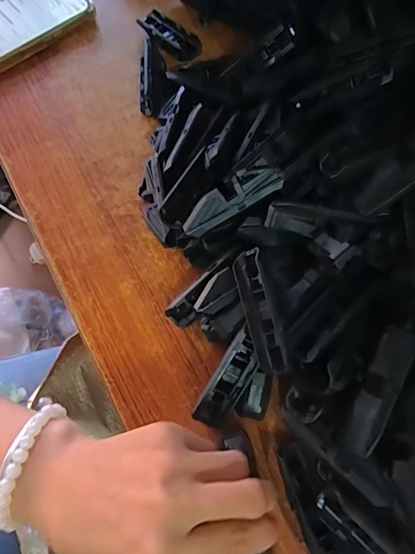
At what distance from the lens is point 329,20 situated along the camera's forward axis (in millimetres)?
322

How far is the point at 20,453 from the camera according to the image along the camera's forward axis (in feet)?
0.684

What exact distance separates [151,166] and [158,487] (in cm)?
22.3

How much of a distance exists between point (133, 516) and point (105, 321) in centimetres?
13.4

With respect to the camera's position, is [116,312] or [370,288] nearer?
[370,288]

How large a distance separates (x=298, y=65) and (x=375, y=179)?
13.2cm

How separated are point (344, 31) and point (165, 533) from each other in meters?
0.358

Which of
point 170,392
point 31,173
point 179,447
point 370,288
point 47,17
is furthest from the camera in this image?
point 47,17

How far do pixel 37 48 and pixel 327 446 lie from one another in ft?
1.321

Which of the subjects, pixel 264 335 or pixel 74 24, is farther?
pixel 74 24

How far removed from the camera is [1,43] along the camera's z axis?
34.4cm

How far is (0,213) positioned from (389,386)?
0.921 metres

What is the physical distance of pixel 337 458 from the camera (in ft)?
0.718

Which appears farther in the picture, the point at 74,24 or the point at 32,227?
the point at 74,24

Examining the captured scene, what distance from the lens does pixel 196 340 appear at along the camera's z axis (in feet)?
0.914

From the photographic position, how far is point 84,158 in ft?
1.078

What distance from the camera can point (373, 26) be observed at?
0.301 meters

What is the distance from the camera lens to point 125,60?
36.8 cm

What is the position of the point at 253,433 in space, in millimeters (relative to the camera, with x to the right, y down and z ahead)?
(30, 102, 258)

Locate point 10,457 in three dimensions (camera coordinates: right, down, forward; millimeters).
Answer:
(-103, 94, 207)

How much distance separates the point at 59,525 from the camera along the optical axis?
0.610ft

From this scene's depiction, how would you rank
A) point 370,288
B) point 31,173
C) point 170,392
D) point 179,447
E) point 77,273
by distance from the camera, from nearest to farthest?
point 179,447
point 370,288
point 170,392
point 77,273
point 31,173

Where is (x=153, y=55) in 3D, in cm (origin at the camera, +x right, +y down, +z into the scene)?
(-4.8, -19.6, 35.2)
